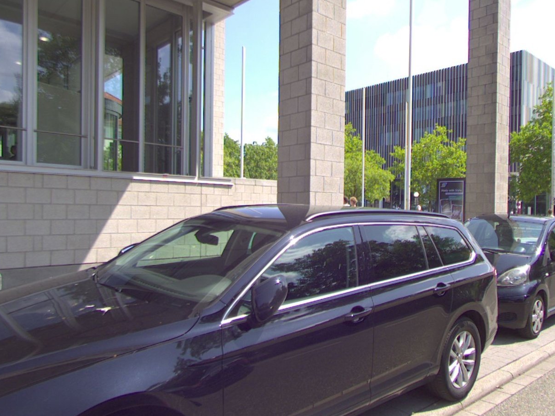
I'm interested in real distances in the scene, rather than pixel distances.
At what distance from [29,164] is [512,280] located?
6.48 m

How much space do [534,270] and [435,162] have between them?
142ft

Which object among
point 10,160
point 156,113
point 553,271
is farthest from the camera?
point 156,113

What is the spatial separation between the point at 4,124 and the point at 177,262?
406 centimetres

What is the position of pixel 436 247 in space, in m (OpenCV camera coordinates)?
(1.28, 0.30, 3.62)

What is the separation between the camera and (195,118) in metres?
9.05

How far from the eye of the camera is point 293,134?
5968 millimetres

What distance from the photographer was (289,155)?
602cm

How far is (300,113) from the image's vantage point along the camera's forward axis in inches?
232

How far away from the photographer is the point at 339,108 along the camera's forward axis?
6.05 m

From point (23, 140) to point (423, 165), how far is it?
45691mm

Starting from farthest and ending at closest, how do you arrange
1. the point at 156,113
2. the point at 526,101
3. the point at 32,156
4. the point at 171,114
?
the point at 526,101, the point at 156,113, the point at 171,114, the point at 32,156

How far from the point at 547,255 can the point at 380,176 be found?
3277 cm

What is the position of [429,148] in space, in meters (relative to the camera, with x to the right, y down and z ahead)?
(15.63, -5.87, 46.49)

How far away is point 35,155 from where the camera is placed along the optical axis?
7255 mm

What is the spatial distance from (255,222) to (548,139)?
40.5m

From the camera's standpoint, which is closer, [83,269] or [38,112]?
[83,269]

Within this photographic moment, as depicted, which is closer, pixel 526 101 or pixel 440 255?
pixel 440 255

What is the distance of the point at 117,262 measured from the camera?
3.30m

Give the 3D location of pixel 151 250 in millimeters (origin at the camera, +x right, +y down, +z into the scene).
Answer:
(-943, 307, 3455)

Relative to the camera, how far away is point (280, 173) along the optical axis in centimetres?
615

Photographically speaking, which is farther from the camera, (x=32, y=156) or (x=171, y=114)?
(x=171, y=114)

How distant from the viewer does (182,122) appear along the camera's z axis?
791 centimetres
